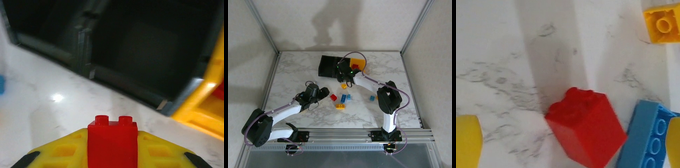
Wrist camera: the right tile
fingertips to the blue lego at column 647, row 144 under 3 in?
no
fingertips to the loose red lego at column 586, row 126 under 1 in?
no
